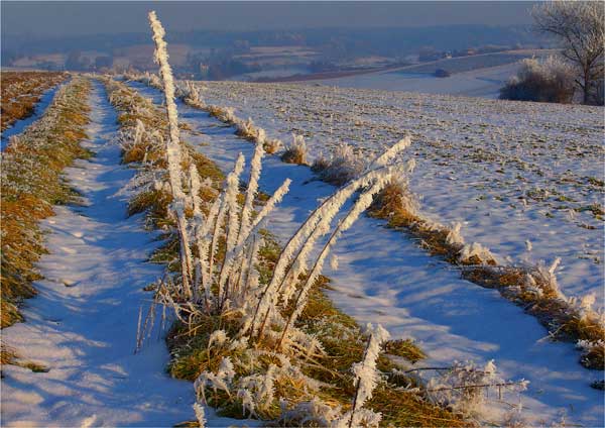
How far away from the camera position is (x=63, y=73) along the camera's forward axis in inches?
1940

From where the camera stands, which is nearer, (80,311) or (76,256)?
(80,311)

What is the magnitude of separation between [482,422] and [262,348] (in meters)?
1.62

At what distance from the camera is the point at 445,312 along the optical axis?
5691mm

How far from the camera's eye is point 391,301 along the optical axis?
5.94 metres

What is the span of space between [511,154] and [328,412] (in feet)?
43.4

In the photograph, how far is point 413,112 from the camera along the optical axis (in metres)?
25.3

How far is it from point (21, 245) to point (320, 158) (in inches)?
282

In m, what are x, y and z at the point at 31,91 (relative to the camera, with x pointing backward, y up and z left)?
(-28.89, 6.57, 14.52)

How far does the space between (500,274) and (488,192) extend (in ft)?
15.0

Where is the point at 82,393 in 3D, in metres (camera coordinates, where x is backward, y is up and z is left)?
(-3.43, -1.14, 1.40)

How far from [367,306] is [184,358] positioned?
246 cm

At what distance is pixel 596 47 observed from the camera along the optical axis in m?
39.3

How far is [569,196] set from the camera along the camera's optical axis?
10.4 metres

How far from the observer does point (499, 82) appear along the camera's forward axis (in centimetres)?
6197

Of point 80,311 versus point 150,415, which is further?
point 80,311

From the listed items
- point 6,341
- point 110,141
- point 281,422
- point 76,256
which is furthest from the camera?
point 110,141

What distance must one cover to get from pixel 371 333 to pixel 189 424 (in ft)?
4.08

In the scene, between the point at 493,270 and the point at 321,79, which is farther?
the point at 321,79

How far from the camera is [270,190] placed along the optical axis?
34.7 feet

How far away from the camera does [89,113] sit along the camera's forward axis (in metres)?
18.5

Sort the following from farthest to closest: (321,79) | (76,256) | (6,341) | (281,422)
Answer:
(321,79), (76,256), (6,341), (281,422)

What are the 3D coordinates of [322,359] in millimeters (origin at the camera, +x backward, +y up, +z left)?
(-4230, -1144, -154)
